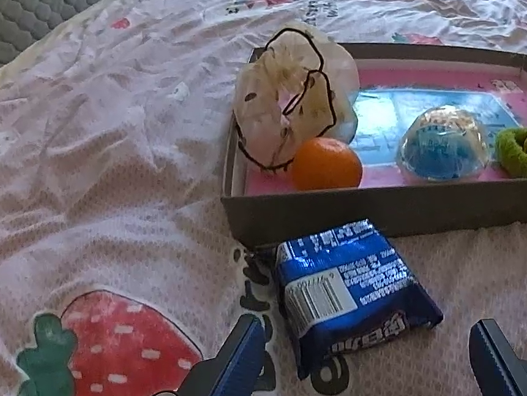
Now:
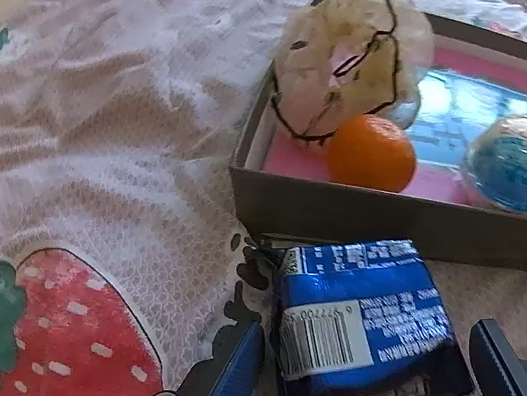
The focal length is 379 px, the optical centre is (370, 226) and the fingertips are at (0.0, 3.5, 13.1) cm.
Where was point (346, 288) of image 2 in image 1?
[326, 261]
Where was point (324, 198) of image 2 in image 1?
[296, 207]
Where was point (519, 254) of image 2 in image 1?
[462, 215]
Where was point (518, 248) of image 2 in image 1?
[460, 210]
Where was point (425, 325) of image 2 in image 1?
[390, 274]
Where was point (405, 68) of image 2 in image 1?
[338, 95]
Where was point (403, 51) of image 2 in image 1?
[333, 82]
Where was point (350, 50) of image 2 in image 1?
[291, 91]
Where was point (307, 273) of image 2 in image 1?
[295, 257]
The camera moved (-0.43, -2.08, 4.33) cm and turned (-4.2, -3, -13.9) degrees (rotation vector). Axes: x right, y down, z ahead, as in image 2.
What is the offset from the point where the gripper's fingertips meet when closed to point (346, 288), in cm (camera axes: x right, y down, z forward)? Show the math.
Same point in image 1: (326, 261)
Lens distortion: small
Without the rotation = (326, 261) rotated by (4.2, 3, 13.9) degrees = (342, 224)
Disparity in y = 224 - 288 = -64 px
Pixels from centre = 224 - 226 = -2 px
Depth = (focal length × move down - pixels from centre × move ahead) / disparity = (379 × (-2.08) - (-2) × 4.33) / (-64) = (-788.32 - (-8.66)) / (-64) = -779.66 / (-64) = 12.2 cm
Right of the camera = (x - centre x) × depth / focal length = (346 - 370) × 12.2 / 379 = -0.8 cm
Down from the camera = (y - centre y) × depth / focal length = (288 - 226) × 12.2 / 379 = 2.0 cm
From the fingertips = (right, down, depth) - fingertips = (-0.8, 2.0, 12.2) - (0.0, 3.5, 13.1) = (-0.8, -1.5, -0.9) cm
Between the fingers? maybe
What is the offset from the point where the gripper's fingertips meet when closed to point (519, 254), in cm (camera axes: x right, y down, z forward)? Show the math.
Same point in image 1: (462, 215)
Lens distortion: small
Without the rotation = (462, 215) rotated by (4.2, 3, 13.9) degrees = (487, 212)
Disparity in y = 212 - 254 = -42 px
Pixels from centre = 212 - 226 = -14 px
Depth = (focal length × move down - pixels from centre × move ahead) / disparity = (379 × (-2.08) - (-14) × 4.33) / (-42) = (-788.32 - (-60.62)) / (-42) = -727.7 / (-42) = 17.3 cm
Right of the camera ≈ 7.2 cm
Down from the camera ≈ 1.3 cm
From the fingertips = (right, down, depth) - fingertips = (7.2, 1.3, 17.3) - (0.0, 3.5, 13.1) = (7.2, -2.2, 4.2) cm
Between the fingers? no
